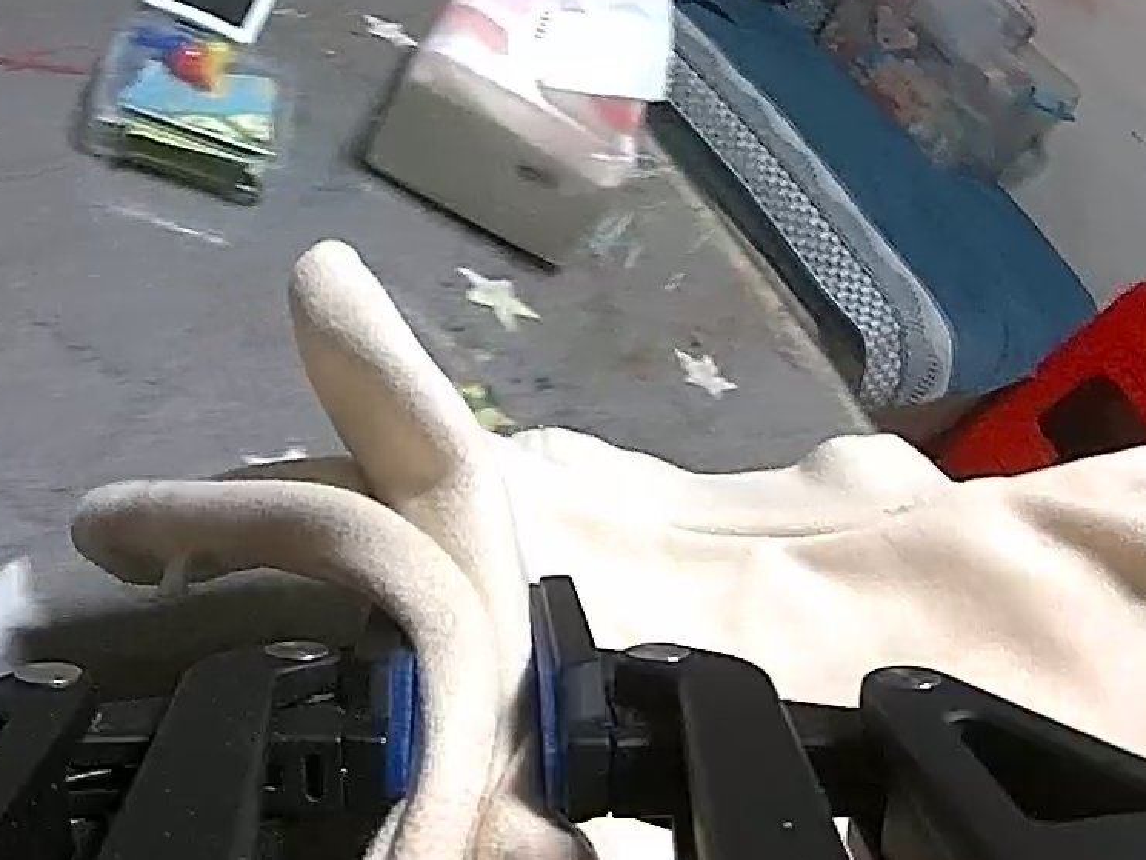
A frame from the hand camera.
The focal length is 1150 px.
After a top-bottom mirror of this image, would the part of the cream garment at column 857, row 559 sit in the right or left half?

Right

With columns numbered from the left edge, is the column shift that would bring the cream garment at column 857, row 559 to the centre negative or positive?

Negative

